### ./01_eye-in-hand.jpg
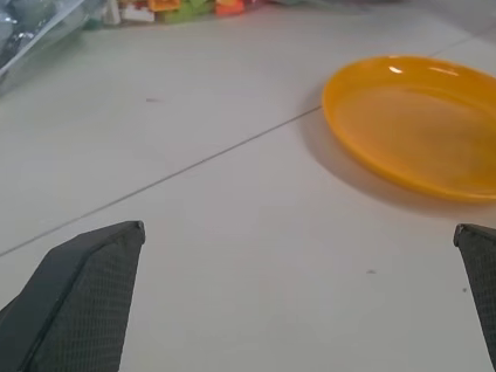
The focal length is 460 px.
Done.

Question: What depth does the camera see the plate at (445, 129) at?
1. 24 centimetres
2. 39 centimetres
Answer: 2

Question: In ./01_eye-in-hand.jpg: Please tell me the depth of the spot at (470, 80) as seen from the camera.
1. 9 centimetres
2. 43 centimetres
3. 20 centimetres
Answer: 2

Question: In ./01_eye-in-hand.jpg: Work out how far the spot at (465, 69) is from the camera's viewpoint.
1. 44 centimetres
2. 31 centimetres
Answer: 1

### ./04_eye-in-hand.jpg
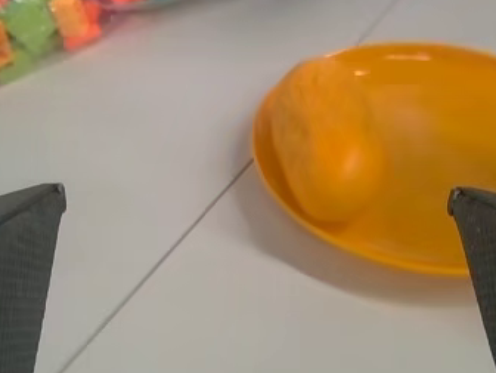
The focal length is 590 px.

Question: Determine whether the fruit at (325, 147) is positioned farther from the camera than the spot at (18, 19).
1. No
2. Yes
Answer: 1

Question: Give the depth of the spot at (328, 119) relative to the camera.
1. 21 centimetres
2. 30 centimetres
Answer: 2

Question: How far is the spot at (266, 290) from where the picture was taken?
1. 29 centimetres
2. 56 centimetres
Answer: 1

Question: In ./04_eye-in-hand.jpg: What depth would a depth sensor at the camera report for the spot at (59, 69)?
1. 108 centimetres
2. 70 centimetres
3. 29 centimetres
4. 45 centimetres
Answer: 4

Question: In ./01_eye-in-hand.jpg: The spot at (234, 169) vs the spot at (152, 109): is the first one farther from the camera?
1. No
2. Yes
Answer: 1

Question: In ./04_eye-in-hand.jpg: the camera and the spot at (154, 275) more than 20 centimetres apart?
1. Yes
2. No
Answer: 1

